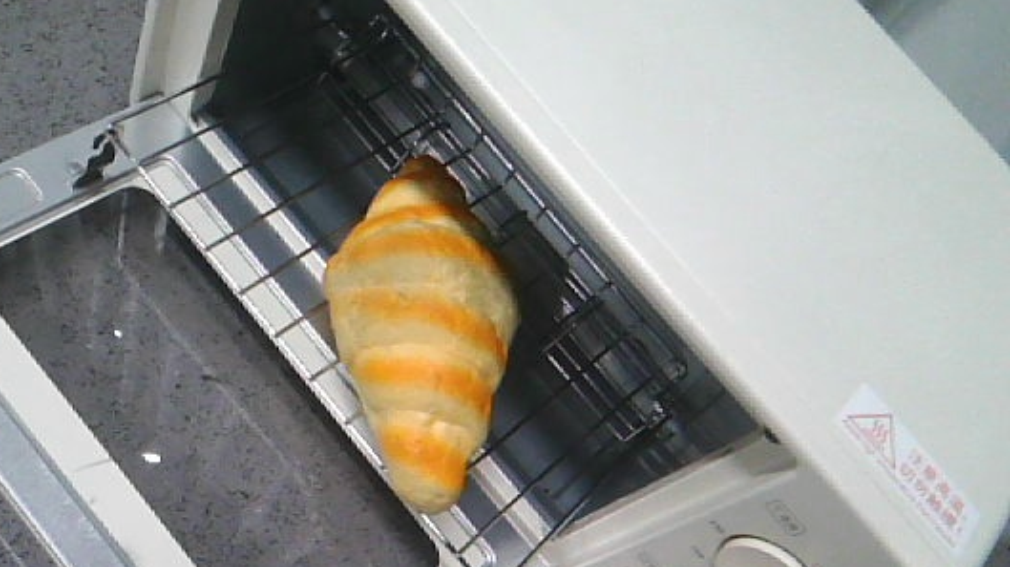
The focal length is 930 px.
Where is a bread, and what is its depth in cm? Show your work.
Pixel: (422, 300)
Endpoints: (374, 197), (476, 447)
Size in the image = √((476 − 374)² + (447 − 197)²) = 270 px
Real size ≈ 11.4 cm
Distance = focal length × real size ÷ size in the image = 930 × 11.4 ÷ 270 = 39.3 cm
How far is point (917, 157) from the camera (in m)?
0.375
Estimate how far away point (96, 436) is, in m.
0.406
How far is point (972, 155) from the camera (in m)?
0.393
